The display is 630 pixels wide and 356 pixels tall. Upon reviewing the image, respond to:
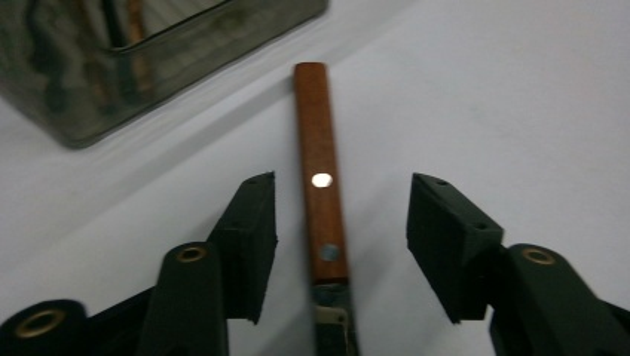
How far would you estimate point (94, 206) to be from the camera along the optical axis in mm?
126

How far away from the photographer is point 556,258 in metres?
0.064

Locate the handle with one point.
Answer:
[320,171]

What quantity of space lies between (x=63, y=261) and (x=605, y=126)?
0.237 m

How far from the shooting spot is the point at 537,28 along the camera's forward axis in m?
0.179

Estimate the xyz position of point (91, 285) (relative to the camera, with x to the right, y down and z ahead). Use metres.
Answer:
(-0.079, 0.038, 0.113)

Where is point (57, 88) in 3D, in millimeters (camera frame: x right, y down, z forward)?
(-89, -31, 110)

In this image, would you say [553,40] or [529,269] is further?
[553,40]

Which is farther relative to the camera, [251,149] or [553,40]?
[553,40]

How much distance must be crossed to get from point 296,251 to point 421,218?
5.1 cm

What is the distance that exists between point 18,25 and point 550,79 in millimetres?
216

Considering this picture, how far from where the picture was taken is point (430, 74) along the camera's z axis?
0.162 metres

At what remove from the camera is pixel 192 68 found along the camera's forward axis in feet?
0.471

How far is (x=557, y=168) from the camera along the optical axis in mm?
139

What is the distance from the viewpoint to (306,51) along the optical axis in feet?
0.546

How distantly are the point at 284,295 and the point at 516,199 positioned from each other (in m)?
0.101

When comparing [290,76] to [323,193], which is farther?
[290,76]

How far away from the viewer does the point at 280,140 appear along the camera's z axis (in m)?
0.142
